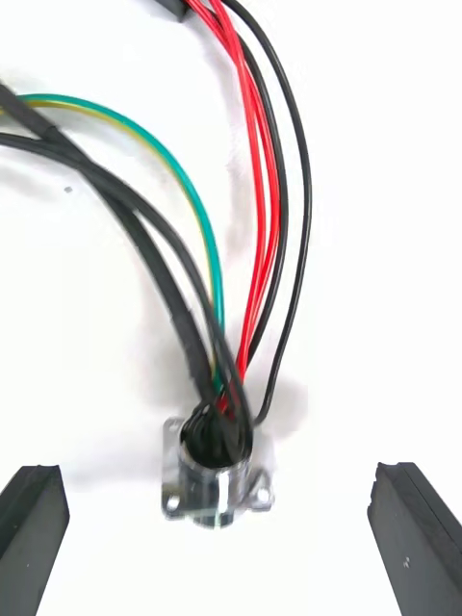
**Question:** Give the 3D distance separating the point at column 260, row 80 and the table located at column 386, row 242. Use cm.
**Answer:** They're about 6.1cm apart.

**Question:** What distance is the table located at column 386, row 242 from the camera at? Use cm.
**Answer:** It's about 11.8cm away.

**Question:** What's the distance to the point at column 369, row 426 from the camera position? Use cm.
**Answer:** Roughly 13.3cm.

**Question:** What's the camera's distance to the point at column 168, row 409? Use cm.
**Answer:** The depth is 13.3cm.

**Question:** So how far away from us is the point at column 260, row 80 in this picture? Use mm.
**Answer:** The camera is 105mm from the point at column 260, row 80.

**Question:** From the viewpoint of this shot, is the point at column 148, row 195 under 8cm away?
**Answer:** No.

